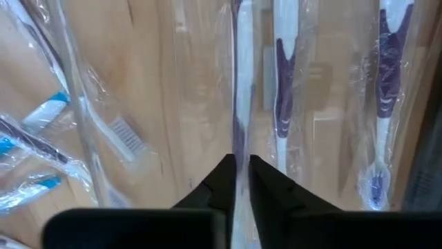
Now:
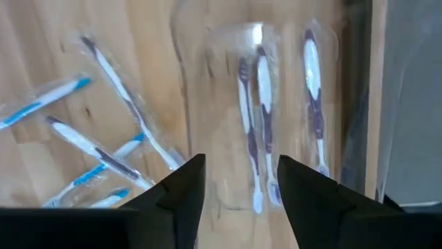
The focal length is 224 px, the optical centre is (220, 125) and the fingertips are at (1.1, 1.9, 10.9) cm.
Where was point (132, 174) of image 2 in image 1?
[60, 156]
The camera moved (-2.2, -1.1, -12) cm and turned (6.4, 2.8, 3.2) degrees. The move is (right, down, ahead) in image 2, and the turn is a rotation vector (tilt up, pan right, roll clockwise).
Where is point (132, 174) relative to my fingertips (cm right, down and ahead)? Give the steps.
In image 1: (60, 156)
Lens distortion: small
Without the rotation = (60, 156) rotated by (-6.4, -2.8, -3.2) degrees = (41, 194)
Shift in x = 41 - 132 = -91 px
Pixels from centre = 41 - 220 = -179 px
Depth = (focal length * move right - pixels from centre * move ahead) / shift = (224 * (-2.2) - (-179) * (-12)) / (-91) = (-492.8 - 2148) / (-91) = -2640.8 / (-91) = 29.0 cm
Right of the camera = (x - centre x) * depth / focal length = (132 - 220) * 29.0 / 224 = -11.4 cm
Down from the camera = (y - centre y) * depth / focal length = (174 - 125) * 29.0 / 224 = 6.3 cm
Offset = (right, down, depth) - fingertips = (-11.4, 6.3, 29.0) - (1.1, 1.9, 10.9) = (-12.5, 4.4, 18.1) cm
Is that point where the fingertips would close? no
